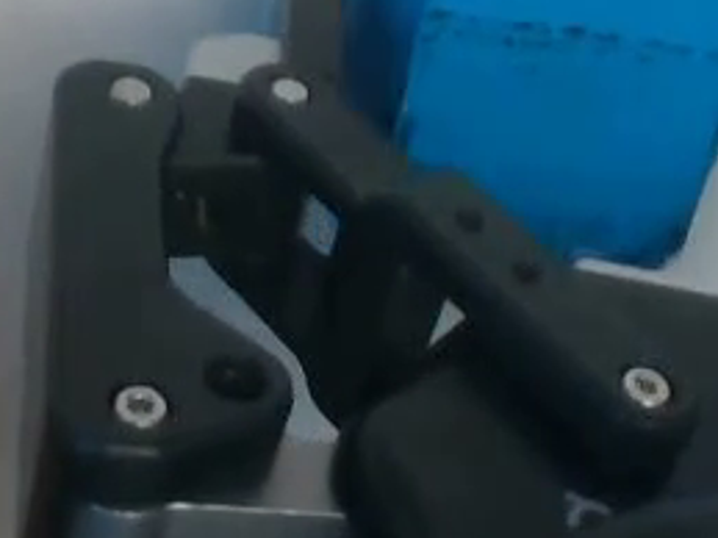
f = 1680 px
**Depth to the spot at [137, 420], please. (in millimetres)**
~141mm

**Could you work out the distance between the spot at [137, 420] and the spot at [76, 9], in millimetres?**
~126mm

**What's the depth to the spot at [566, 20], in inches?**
~8.5in

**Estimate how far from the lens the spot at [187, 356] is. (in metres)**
~0.149m

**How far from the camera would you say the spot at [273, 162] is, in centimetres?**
~18.3cm

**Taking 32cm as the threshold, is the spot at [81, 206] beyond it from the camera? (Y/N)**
N

